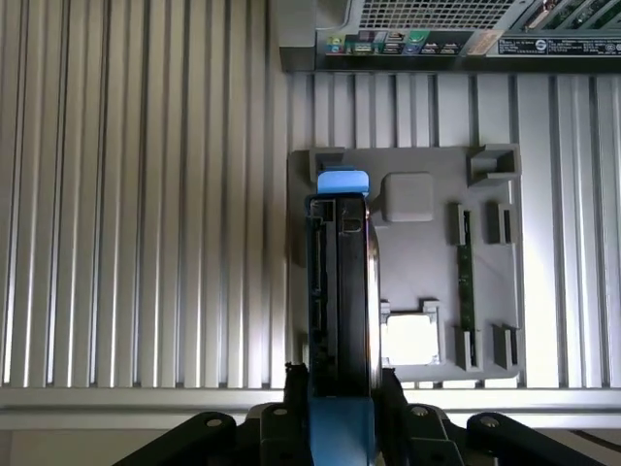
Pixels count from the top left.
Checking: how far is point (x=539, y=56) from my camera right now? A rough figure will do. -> 35 centimeters
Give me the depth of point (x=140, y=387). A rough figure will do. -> 35 centimeters
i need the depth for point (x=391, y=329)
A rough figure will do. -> 33 centimeters
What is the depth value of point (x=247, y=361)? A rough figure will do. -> 35 centimeters
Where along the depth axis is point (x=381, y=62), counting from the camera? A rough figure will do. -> 35 centimeters
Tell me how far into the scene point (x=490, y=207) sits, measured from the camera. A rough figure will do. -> 35 centimeters
